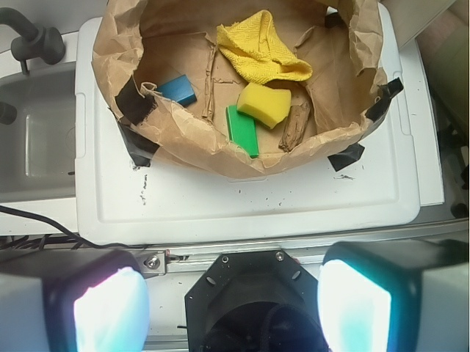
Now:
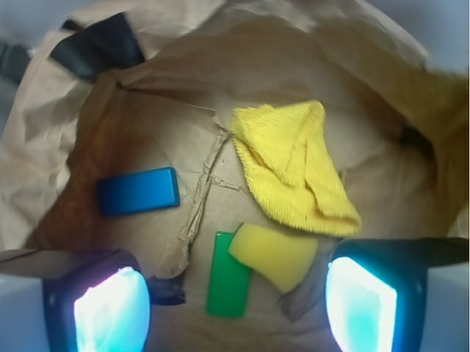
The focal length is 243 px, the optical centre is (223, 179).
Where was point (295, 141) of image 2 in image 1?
[259, 38]
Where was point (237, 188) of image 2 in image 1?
[231, 81]
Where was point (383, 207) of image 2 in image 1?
[327, 69]
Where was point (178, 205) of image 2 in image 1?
[196, 100]
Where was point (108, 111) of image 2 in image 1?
hidden
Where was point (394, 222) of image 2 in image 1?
[337, 76]
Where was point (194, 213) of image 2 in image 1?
[208, 100]
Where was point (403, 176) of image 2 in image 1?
[334, 46]
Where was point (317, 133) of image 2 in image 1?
[271, 29]
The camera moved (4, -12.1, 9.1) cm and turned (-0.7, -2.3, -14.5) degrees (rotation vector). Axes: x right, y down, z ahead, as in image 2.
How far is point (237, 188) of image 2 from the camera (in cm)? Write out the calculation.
Match in image 1: (231, 81)
Lens distortion: small
Without the rotation = (231, 81) rotated by (0.7, 2.3, 14.5) degrees = (266, 84)
Shift in y = 84 - 188 = -104 px
Pixels from centre = 84 - 179 = -95 px
Depth = (focal length × move down - pixels from centre × move ahead) / shift = (243 × (-12.1) - (-95) × 9.1) / (-104) = (-2940.3 - (-864.5)) / (-104) = -2075.8 / (-104) = 20.0 cm
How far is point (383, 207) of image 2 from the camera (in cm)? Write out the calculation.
Match in image 1: (327, 69)
Lens distortion: too large to triangulate
Estimated depth ≈ 18.5 cm
